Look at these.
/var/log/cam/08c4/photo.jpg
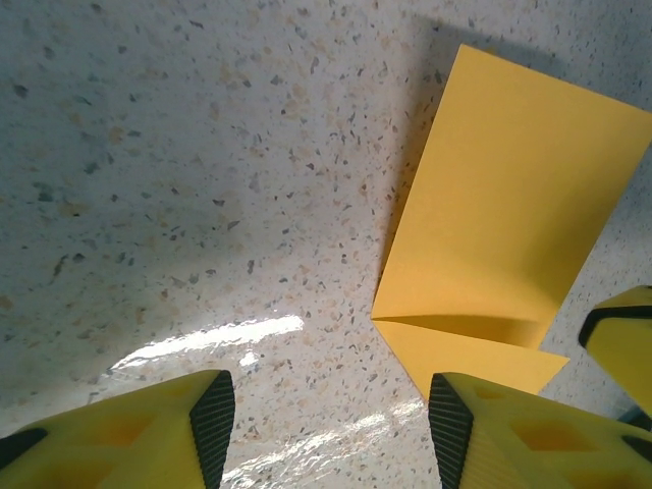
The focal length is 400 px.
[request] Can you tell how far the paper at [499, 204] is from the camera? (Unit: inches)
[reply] About 5.9 inches from the camera.
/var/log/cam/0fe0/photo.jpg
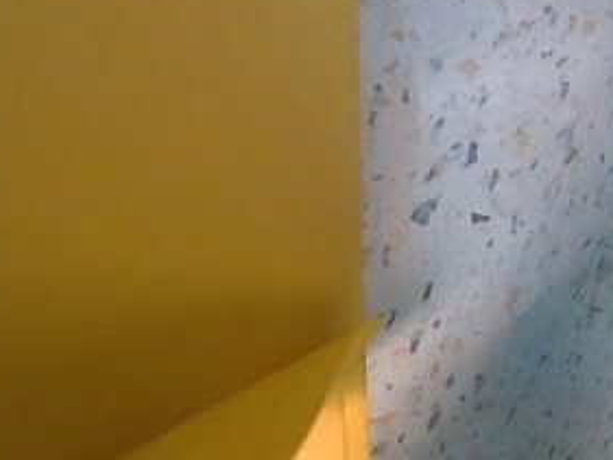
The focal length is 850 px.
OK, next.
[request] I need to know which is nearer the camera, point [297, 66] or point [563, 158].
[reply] Point [297, 66] is nearer the lens.
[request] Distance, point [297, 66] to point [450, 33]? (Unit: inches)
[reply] 0.9 inches
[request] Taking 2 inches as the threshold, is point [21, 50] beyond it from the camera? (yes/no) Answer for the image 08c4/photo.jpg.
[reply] yes
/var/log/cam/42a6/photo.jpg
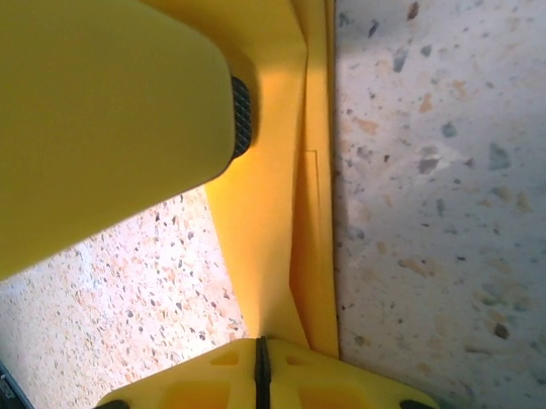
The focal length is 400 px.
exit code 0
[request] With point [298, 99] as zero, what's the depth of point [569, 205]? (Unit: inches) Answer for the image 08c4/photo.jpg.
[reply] Depth difference is 1.6 inches.
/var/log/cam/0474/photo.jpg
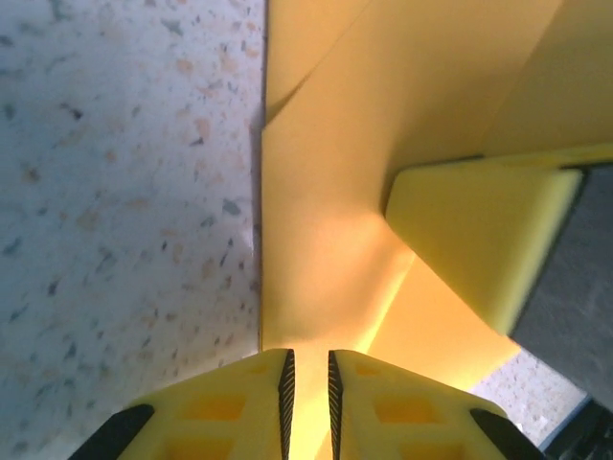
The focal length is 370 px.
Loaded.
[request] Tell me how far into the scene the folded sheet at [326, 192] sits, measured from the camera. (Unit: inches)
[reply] I'd say 3.5 inches.
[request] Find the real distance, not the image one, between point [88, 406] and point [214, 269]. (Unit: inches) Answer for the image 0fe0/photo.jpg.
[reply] approx 0.7 inches
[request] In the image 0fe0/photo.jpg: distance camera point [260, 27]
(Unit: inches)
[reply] Depth: 3.0 inches.
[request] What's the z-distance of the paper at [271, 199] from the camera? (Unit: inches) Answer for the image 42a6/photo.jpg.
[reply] Around 3.2 inches.
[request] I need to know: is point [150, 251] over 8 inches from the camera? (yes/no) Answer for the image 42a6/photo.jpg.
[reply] no
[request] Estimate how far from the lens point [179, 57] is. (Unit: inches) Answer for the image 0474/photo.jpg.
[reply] Roughly 2.7 inches from the viewpoint.
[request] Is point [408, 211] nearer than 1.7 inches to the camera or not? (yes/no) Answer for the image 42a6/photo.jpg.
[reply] no
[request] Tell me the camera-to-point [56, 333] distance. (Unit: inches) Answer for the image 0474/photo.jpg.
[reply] Estimated at 2.8 inches.
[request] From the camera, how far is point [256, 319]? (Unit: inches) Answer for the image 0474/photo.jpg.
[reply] Somewhere near 3.8 inches.
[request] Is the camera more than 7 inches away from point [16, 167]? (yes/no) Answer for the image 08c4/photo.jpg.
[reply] no
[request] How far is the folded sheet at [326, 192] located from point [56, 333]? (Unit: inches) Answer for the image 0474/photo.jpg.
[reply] Somewhere around 2.5 inches.
